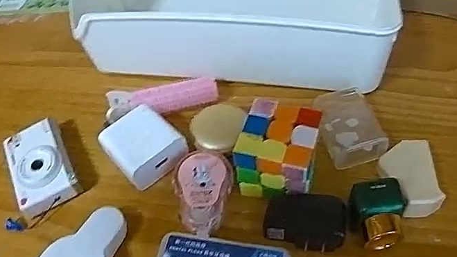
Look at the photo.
Is the pixel column number of the white box located at (142, 145) higher than that of the image's centre column?
no
Relative to the white box located at (142, 145), is the camera's pointing error a rightward one?
yes
